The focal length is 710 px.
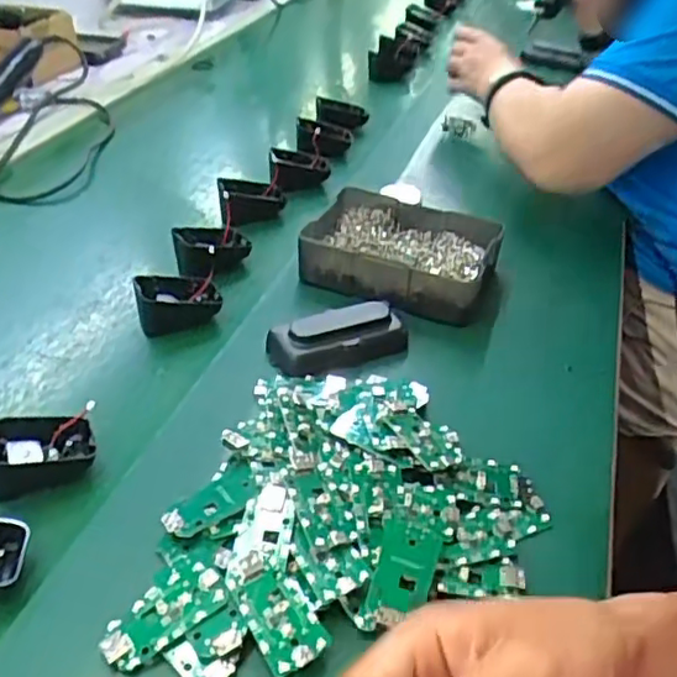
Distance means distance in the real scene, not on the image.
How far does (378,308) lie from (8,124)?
648 millimetres

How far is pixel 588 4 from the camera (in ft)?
3.506

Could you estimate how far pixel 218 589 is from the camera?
1.224ft

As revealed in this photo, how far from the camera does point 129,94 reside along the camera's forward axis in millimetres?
1105

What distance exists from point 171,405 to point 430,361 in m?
0.205

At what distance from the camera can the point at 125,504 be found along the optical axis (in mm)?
443

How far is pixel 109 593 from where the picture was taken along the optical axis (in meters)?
0.393

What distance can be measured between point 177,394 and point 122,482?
0.292 feet

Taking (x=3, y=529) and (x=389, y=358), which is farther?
(x=389, y=358)

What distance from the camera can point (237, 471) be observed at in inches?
17.35

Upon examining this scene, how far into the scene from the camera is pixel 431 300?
1.946 ft

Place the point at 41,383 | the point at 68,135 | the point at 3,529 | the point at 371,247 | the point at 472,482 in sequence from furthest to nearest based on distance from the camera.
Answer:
the point at 68,135
the point at 371,247
the point at 41,383
the point at 472,482
the point at 3,529

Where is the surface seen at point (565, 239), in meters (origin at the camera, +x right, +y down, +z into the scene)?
(0.225, -0.099, 0.706)

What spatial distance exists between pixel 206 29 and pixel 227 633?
1.206 metres

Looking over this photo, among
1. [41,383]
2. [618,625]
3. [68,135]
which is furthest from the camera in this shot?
[68,135]

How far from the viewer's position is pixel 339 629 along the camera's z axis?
0.367m

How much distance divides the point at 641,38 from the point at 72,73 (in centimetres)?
80.8

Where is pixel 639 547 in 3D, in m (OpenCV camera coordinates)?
(0.291, 0.203, 0.689)

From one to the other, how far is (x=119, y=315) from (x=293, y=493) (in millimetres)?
273

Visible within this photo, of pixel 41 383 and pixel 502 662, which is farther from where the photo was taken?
pixel 41 383

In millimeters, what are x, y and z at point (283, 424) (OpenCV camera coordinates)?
(-36, 57, 472)

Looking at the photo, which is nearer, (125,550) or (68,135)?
(125,550)

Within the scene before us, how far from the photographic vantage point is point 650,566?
0.682 meters
